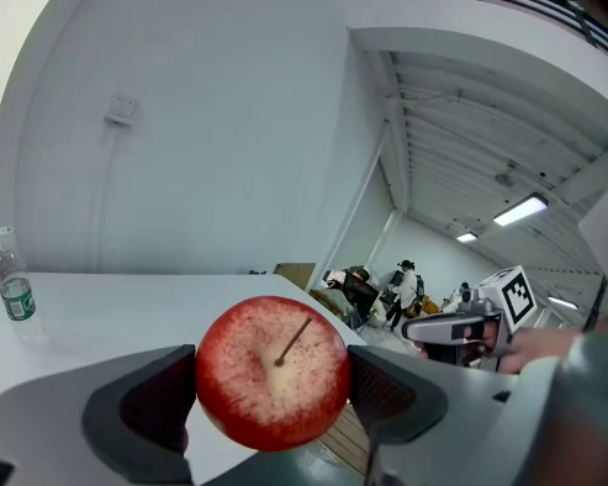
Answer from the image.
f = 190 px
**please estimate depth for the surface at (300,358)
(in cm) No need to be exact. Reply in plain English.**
The surface at (300,358) sits 7 cm from the camera.

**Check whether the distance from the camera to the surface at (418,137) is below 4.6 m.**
Yes.

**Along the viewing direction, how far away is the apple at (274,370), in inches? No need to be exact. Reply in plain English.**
The z-distance from the camera to the apple at (274,370) is 3 in.

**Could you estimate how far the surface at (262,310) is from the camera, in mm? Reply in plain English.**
The estimated depth of the surface at (262,310) from the camera is 89 mm.

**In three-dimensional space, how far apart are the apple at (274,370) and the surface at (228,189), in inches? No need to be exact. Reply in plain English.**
The apple at (274,370) and the surface at (228,189) sit about 31 in from each other.

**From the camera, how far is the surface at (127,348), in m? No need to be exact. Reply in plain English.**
Along the camera's viewing axis, the surface at (127,348) is 0.24 m out.

